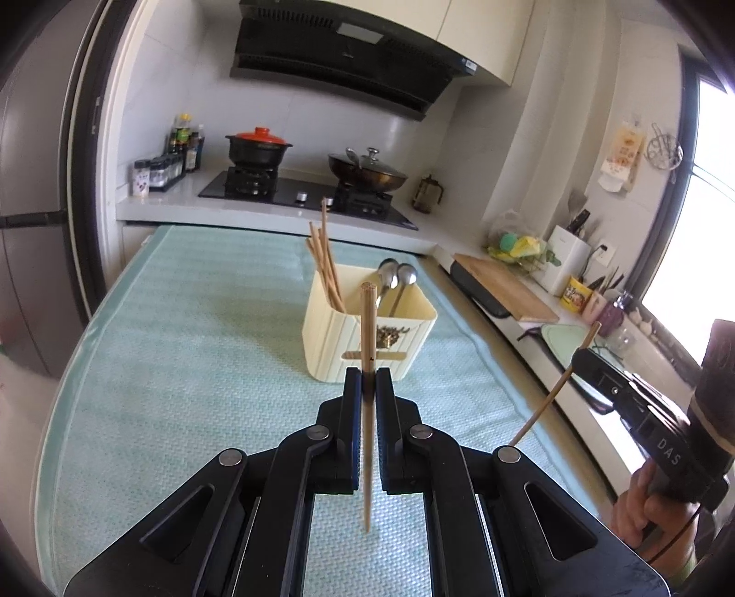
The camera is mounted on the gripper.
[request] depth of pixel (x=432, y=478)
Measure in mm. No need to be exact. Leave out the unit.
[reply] 61
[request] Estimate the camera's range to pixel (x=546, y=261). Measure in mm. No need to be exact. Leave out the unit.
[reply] 935
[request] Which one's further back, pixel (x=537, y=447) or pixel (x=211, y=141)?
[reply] pixel (x=211, y=141)
